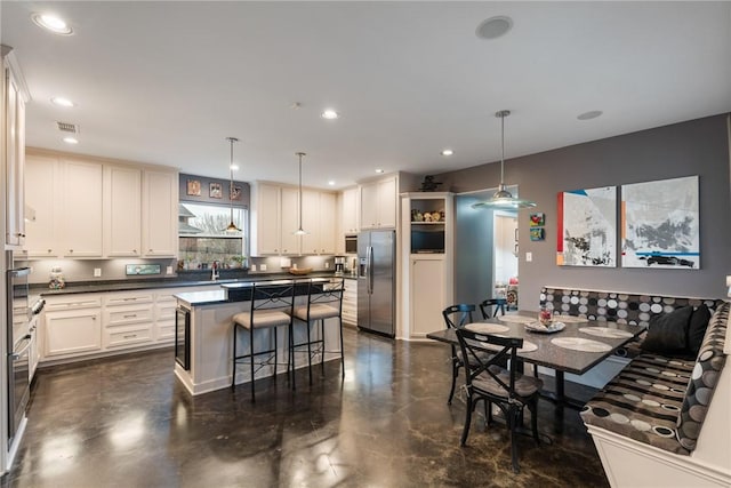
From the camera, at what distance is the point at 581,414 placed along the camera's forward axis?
1.99 m

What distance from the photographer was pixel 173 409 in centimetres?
304

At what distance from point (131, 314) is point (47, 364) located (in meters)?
0.96

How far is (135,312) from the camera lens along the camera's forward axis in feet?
15.3

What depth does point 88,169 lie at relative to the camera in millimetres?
4609

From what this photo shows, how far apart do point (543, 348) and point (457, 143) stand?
98.7 inches

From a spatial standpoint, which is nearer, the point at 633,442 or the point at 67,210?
the point at 633,442

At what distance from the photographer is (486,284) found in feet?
20.0

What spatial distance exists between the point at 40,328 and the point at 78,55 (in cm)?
332

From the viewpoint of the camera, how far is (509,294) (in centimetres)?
744

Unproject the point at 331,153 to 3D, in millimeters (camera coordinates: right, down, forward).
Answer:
(-437, -1170, 4469)

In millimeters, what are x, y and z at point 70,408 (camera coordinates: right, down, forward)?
(-2615, 1457, 3053)

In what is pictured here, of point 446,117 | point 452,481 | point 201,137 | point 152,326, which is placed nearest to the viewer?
point 452,481

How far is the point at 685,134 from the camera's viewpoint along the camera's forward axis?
131 inches

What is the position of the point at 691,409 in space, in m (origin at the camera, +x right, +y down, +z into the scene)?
(1.57, 0.80, 1.66)

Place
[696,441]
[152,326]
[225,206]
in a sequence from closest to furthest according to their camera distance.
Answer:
[696,441] → [152,326] → [225,206]

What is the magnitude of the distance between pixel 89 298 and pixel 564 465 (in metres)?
5.26

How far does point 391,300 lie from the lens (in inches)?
220

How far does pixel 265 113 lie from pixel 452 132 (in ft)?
6.29

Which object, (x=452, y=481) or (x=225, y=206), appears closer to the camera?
(x=452, y=481)

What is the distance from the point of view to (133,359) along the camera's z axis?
4422 mm

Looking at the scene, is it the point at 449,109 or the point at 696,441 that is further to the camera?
the point at 449,109

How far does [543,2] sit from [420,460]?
2.82 m
